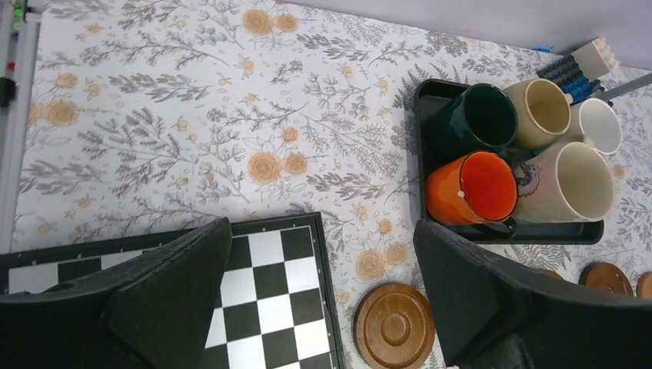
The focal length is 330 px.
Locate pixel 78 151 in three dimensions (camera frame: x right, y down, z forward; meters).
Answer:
(-0.266, -0.039, 0.349)

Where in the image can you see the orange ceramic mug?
[470,187]

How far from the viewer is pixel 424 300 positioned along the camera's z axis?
1.399 feet

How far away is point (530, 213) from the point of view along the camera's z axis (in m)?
0.408

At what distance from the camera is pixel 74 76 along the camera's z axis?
362 millimetres

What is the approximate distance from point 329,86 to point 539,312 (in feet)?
1.395

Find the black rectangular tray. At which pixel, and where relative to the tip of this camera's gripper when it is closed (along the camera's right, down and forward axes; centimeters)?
(422, 147), offset (14.1, -7.8, 33.4)

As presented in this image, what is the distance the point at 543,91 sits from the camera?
472 mm

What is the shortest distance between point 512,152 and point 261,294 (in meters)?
0.441

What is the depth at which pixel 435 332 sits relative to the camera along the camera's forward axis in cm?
42.3

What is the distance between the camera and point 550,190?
37.1 centimetres

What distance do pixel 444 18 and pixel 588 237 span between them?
42.4 cm

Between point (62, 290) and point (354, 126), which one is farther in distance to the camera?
point (354, 126)

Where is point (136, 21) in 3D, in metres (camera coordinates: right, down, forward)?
(-0.231, -0.202, 0.395)

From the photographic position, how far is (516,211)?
0.426 m

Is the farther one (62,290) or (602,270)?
(602,270)

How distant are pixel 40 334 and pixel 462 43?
2.065 ft

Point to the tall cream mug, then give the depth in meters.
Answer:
(573, 182), 0.411 meters

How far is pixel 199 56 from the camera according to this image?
1.345 feet

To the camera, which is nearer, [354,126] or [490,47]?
[354,126]
